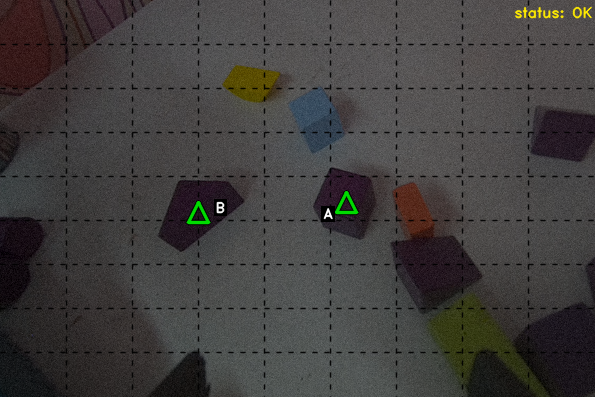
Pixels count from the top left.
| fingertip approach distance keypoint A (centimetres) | 12.8 |
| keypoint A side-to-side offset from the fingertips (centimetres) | 0.4 right |
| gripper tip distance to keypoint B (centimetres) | 18.9 |
